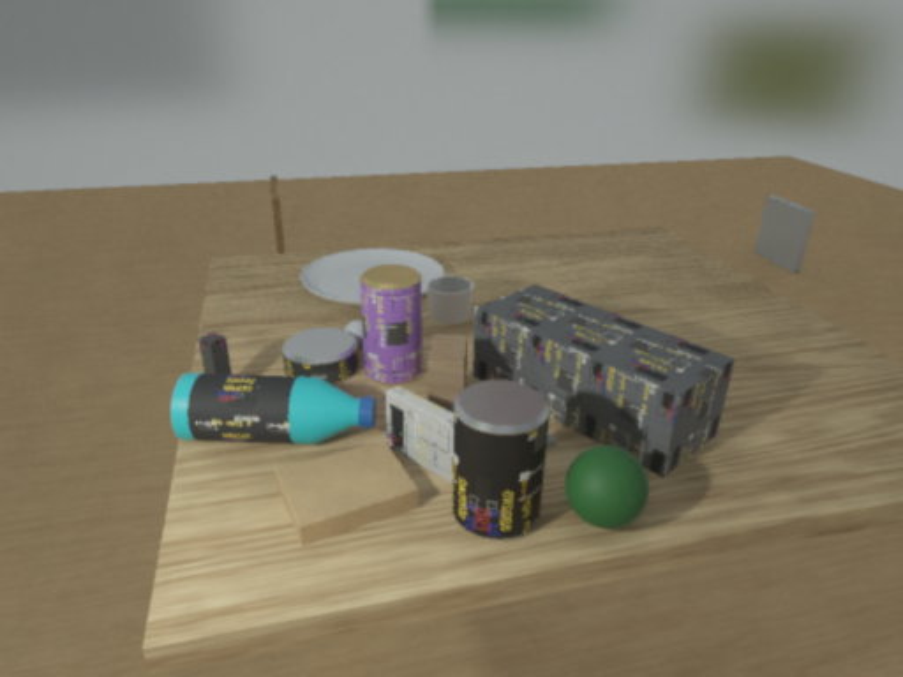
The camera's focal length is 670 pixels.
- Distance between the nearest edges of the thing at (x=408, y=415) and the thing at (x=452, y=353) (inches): 1.1
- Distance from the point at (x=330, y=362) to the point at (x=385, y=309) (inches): 3.5
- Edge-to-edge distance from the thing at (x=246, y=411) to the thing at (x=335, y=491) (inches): 0.7
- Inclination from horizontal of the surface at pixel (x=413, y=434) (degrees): 90
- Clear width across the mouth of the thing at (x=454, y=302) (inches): 2.3
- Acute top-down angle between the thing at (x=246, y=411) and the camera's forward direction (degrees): 88
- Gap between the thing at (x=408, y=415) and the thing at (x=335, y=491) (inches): 0.5
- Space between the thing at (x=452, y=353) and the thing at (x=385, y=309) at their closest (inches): 1.7
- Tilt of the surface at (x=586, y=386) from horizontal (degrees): 90
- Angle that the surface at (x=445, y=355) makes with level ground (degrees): 2
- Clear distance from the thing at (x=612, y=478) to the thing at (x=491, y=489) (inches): 0.7
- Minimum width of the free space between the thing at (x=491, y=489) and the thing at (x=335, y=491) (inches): 1.1
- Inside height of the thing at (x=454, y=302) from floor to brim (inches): 1.6
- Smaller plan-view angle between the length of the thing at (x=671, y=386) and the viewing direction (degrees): 44
